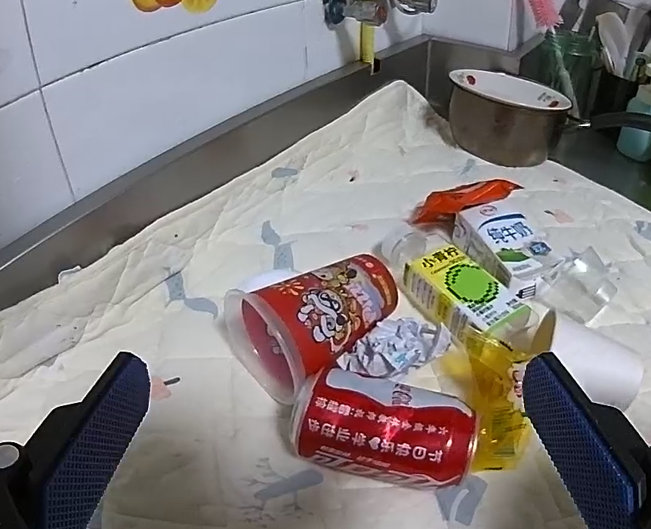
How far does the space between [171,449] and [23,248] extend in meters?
0.196

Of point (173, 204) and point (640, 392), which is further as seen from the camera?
point (173, 204)

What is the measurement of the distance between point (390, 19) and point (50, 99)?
1.756 feet

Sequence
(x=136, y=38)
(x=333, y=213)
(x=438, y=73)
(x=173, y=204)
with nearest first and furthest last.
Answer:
1. (x=136, y=38)
2. (x=173, y=204)
3. (x=333, y=213)
4. (x=438, y=73)

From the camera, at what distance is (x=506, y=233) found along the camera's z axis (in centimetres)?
42.5

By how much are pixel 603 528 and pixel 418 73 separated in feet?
2.528

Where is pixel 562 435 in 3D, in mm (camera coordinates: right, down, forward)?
(52, 39, 89)

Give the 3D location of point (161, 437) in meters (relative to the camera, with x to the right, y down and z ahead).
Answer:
(-0.122, 0.131, 0.319)

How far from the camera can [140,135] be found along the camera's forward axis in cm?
39.7

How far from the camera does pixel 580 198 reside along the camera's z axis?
53.7cm

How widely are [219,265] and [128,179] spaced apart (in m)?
0.128

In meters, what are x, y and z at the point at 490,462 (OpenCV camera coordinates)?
(0.110, 0.137, 0.283)

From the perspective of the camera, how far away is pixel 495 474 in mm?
290

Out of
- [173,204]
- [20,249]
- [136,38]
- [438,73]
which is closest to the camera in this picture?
[20,249]

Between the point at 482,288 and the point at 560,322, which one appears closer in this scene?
the point at 560,322

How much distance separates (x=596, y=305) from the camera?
39.7cm

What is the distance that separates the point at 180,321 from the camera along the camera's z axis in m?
0.409

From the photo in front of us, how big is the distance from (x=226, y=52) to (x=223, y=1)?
54mm

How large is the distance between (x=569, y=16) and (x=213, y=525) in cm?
98.3

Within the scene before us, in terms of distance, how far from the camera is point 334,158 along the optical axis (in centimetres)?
59.3

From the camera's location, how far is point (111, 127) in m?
0.366

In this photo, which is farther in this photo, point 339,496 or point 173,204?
point 173,204

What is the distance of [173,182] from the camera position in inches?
16.73
